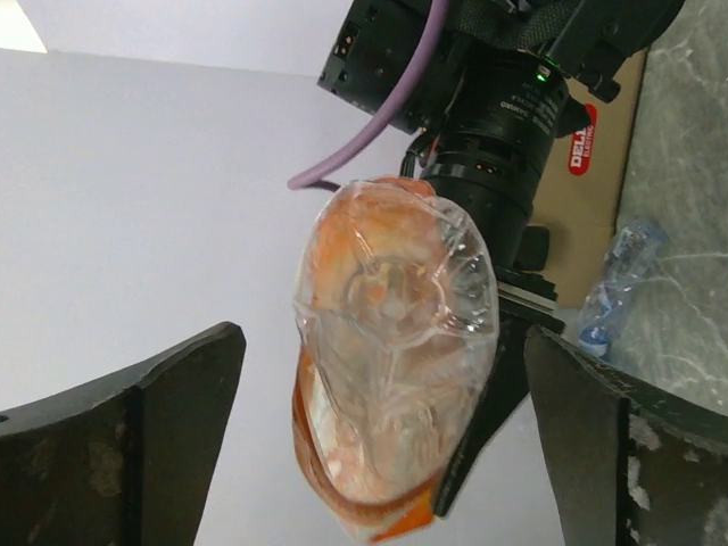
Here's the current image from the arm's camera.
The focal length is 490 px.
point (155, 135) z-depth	83.0 cm.
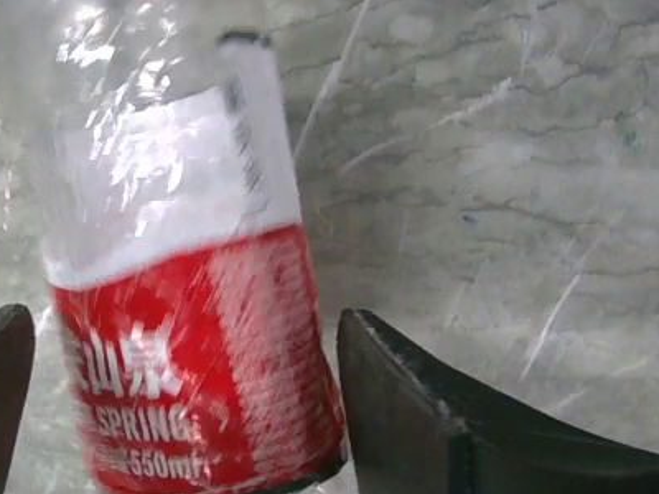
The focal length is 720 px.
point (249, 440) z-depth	12.1 cm.
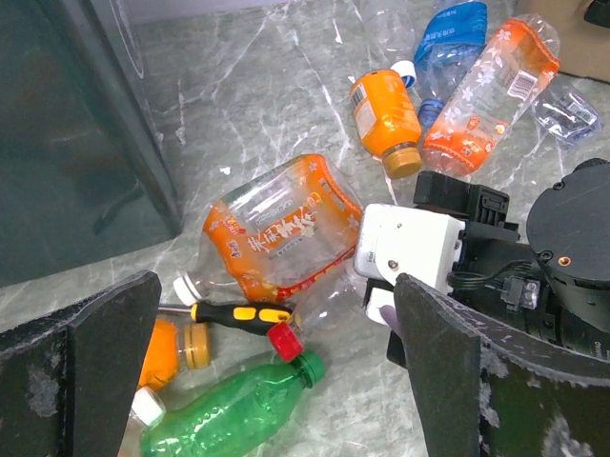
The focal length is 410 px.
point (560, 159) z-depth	48.6 cm.
